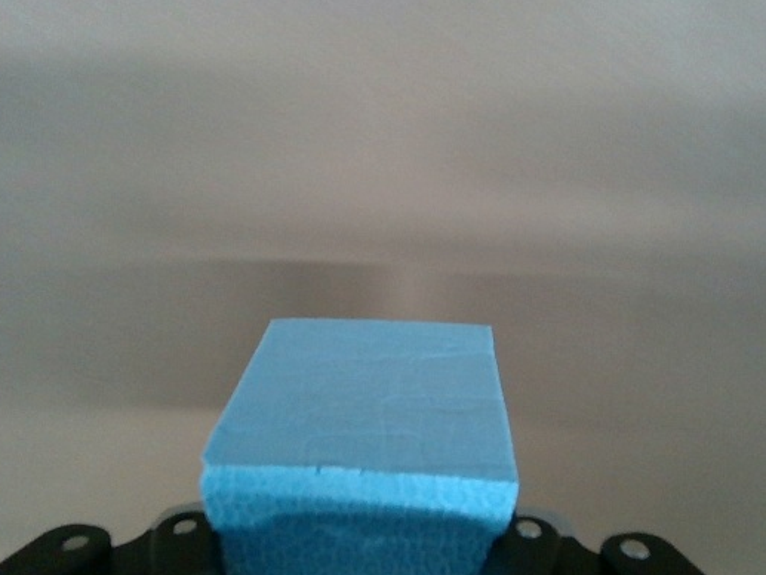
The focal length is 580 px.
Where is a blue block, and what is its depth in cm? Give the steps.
Position in the image: (360, 486)
Edges: (203, 475), (516, 475)
Apparent span = 516 - 203 = 313 px
True span ~ 5.9 cm
Distance = focal length * true span / apparent span = 580 * 5.9 / 313 = 10.9 cm
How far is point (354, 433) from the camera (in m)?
0.118
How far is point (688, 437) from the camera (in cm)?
25.2
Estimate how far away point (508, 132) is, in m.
0.207
